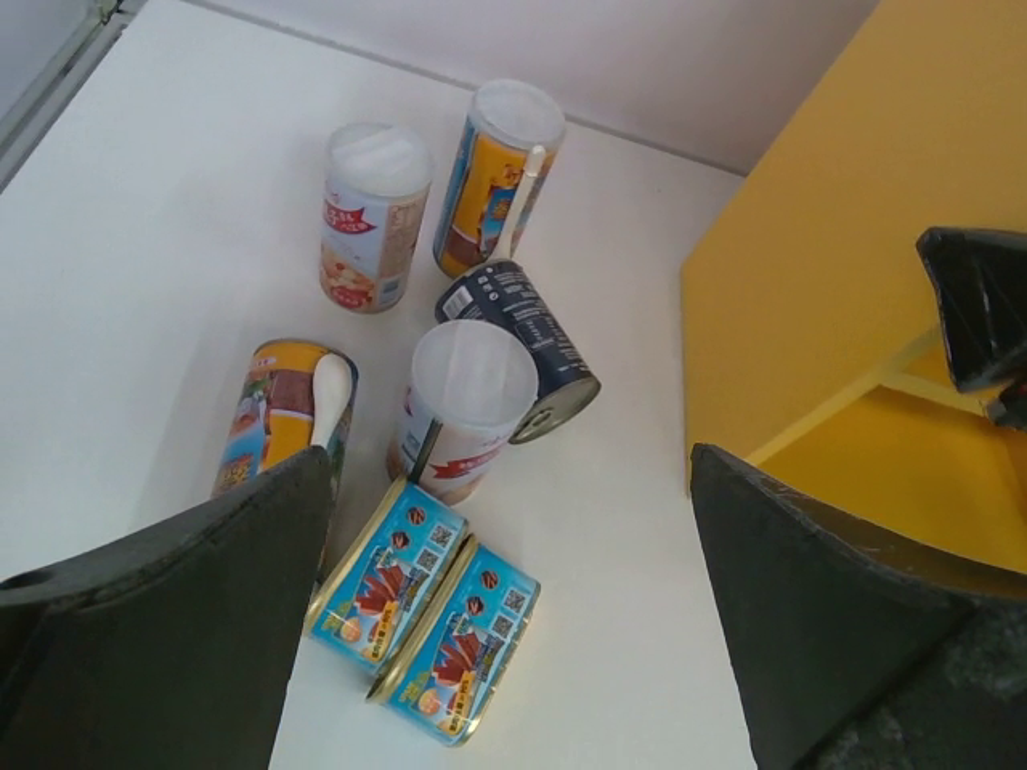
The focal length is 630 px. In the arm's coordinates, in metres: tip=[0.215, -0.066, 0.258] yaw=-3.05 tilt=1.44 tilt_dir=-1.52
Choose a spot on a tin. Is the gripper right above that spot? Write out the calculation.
Tin: at (440, 682)
Spot straight below the gripper: (398, 626)
Error right in the picture ≈ 0.023 m
Error up in the picture ≈ -0.026 m
Picture right, in the arm's axes = (cos(yaw), sin(yaw)) = (cos(-3.05), sin(-3.05)) = (-0.996, -0.091)
Picture up, in the arm's axes = (-sin(yaw), cos(yaw)) = (0.091, -0.996)
Move = error right * picture right + error up * picture up = 0.023 * (-0.996, -0.091) + (-0.026) * (0.091, -0.996) = (-0.025, 0.024) m
New position = tip + move = (0.215, -0.066) + (-0.025, 0.024) = (0.190, -0.042) m
Length of the move = sqrt((-0.025)^2 + 0.024^2) = 0.035 m
Lined up (within 0.02 m)? 0.035 >= 0.02, so no
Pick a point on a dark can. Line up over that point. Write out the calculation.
Dark can: at (493, 292)
Spot straight below the gripper: (398, 626)
Error right in the picture ≈ 0.040 m
Error up in the picture ≈ 0.209 m
Picture right, in the arm's axes = (cos(yaw), sin(yaw)) = (cos(-3.05), sin(-3.05)) = (-0.996, -0.091)
Picture up, in the arm's axes = (-sin(yaw), cos(yaw)) = (0.091, -0.996)
Move = error right * picture right + error up * picture up = 0.040 * (-0.996, -0.091) + 0.209 * (0.091, -0.996) = (-0.021, -0.212) m
New position = tip + move = (0.215, -0.066) + (-0.021, -0.212) = (0.194, -0.278) m
Length of the move = sqrt((-0.021)^2 + (-0.212)^2) = 0.213 m
Already lined up (within 0.02 m)? 0.213 >= 0.02, so no
